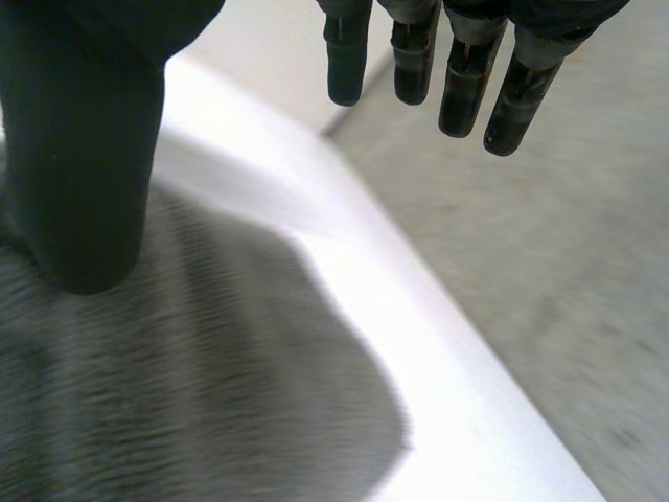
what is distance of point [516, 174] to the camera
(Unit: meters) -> ~0.680 m.
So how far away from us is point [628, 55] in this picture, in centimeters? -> ~60.9 cm.
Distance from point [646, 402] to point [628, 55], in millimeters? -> ~494 mm.
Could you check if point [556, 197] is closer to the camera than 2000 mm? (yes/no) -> Yes.
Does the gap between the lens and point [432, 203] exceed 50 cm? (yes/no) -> Yes.
